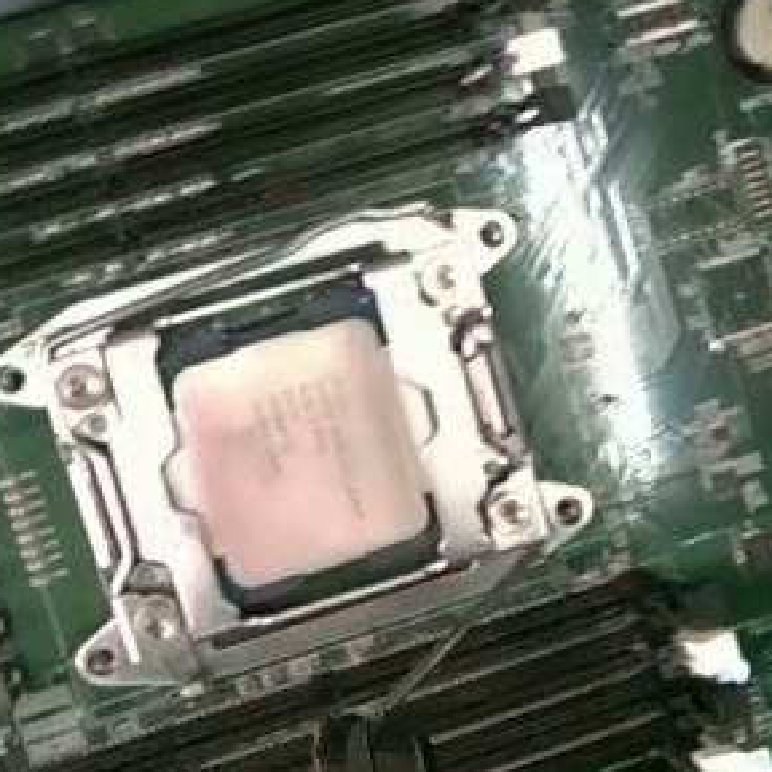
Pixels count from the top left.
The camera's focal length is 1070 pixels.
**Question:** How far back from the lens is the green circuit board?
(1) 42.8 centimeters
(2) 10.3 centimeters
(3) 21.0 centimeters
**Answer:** (3) 21.0 centimeters

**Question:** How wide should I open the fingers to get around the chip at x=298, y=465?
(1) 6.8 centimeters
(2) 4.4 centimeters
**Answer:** (2) 4.4 centimeters

